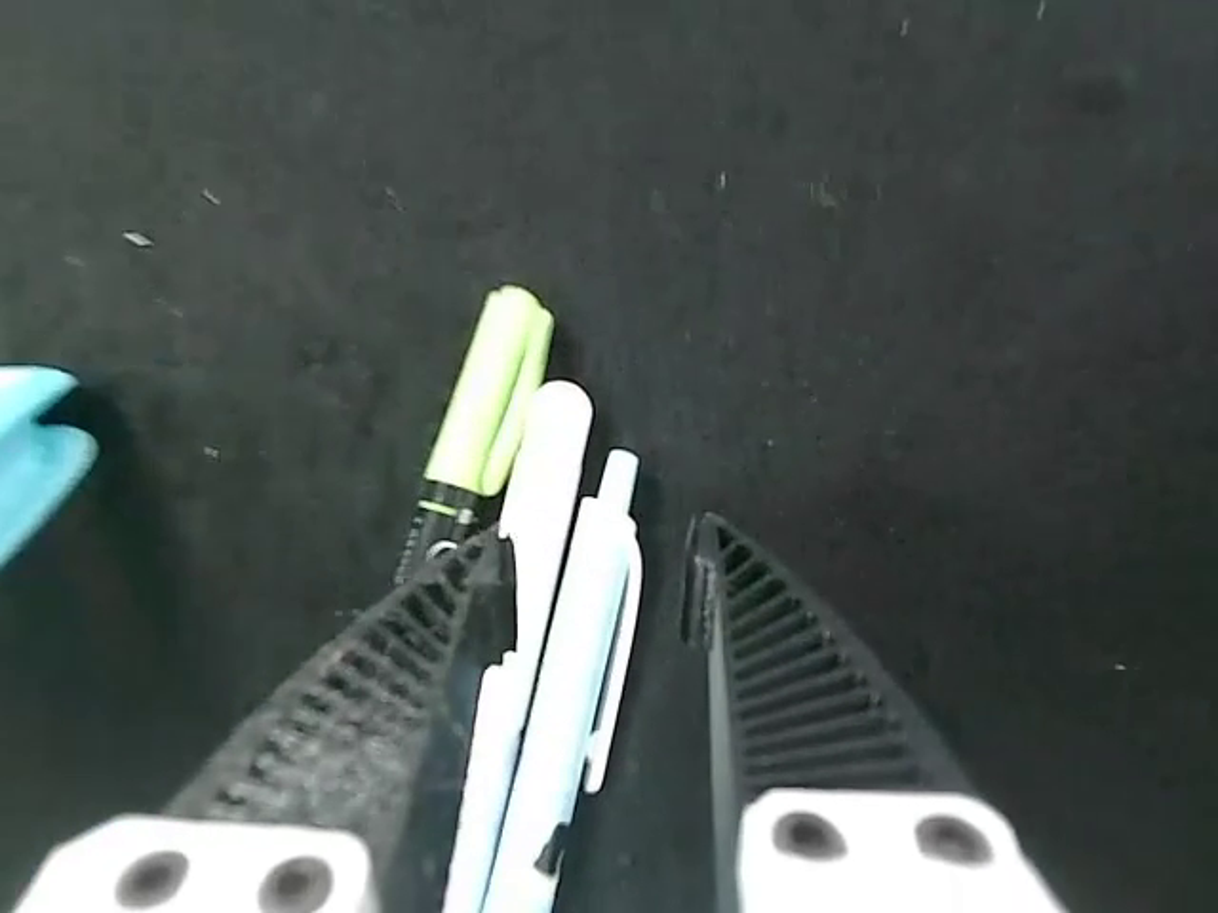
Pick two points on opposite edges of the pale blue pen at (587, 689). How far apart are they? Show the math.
True size ≈ 1.5 cm
Edge pixels: (540, 678), (619, 697)
Size in the image = sqrt((619 - 540)^2 + (697 - 678)^2) = 81 px
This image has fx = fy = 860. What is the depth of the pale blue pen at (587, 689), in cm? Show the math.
Depth = focal length * true size / size in the image = 860 * 1.5 / 81 = 15.9 cm
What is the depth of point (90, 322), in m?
0.21
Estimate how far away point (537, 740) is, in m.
0.15
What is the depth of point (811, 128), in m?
0.18
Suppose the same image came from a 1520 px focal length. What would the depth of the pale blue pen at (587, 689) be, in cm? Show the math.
Depth = focal length * true size / size in the image = 1520 * 1.5 / 81 = 28.1 cm
